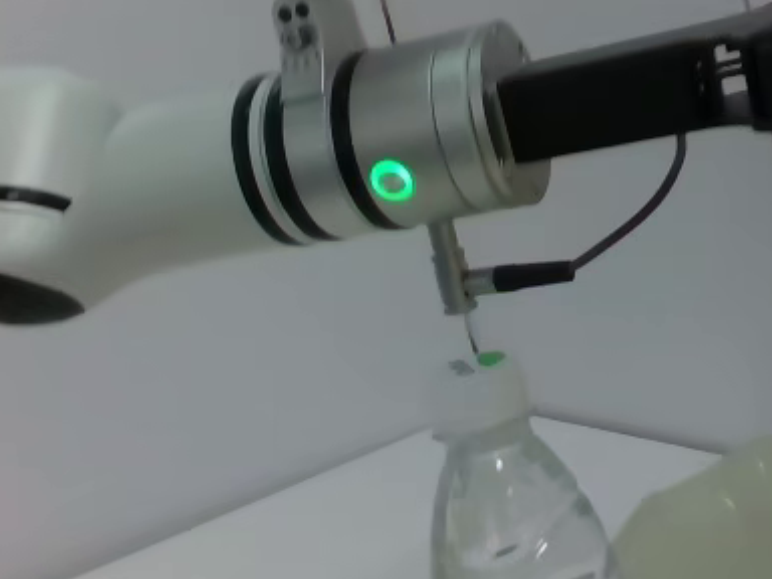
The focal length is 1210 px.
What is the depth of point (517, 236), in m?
0.912
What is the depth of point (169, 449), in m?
0.910
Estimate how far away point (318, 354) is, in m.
0.964
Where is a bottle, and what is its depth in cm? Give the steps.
Location: (519, 537)
Endpoints: (430, 534), (587, 500)
Size in the image = sqrt((587 - 430)^2 + (534 - 500)^2) = 161 px
Actual size ≈ 5.0 cm
Depth = focal length * actual size / size in the image = 1210 * 5.0 / 161 = 37.6 cm
